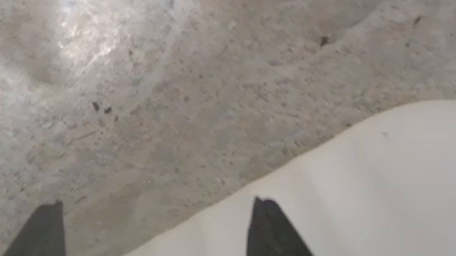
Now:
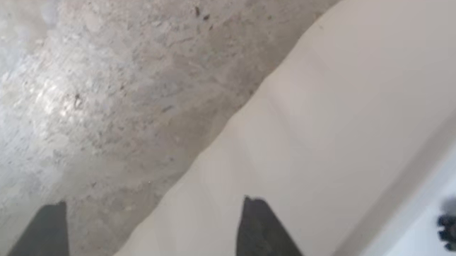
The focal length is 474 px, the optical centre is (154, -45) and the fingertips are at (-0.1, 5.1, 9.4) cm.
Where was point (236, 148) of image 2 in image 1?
[188, 230]
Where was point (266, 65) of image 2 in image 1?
[191, 143]
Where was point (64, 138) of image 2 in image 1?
out of view
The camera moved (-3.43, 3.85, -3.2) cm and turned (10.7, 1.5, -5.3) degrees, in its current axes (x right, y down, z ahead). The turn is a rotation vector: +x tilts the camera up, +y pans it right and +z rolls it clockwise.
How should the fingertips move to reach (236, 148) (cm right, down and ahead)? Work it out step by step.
In image 1: (188, 230)
Lens distortion: small
Without the rotation = (188, 230) rotated by (-10.7, -1.5, 5.3) degrees = (146, 366)
Parallax in y = 366 − 148 = 218 px
Pixels from centre = 366 − (-45) = 411 px
Depth = (focal length × move down − pixels from centre × move ahead) / parallax = (474 × 3.85 − 411 × (-3.2)) / 218 = (1824.9 − (-1315.2)) / 218 = 3140.1 / 218 = 14.4 cm
Right of the camera ≈ 2.5 cm
Down from the camera ≈ 5.5 cm
Offset = (right, down, depth) − fingertips = (2.5, 5.5, 14.4) − (-0.1, 5.1, 9.4) = (2.6, 0.4, 5.0) cm
Between the fingers? no
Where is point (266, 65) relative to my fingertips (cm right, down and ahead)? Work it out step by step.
In image 1: (191, 143)
Lens distortion: small
Without the rotation = (191, 143) rotated by (-10.7, -1.5, 5.3) degrees = (158, 257)
Parallax in y = 257 − 65 = 192 px
Pixels from centre = 257 − (-45) = 302 px
Depth = (focal length × move down − pixels from centre × move ahead) / parallax = (474 × 3.85 − 302 × (-3.2)) / 192 = (1824.9 − (-966.4)) / 192 = 2791.3 / 192 = 14.5 cm
Right of the camera ≈ 3.5 cm
Down from the camera ≈ 3.1 cm
Offset = (right, down, depth) − fingertips = (3.5, 3.1, 14.5) − (-0.1, 5.1, 9.4) = (3.6, -2.0, 5.1) cm
Between the fingers? no
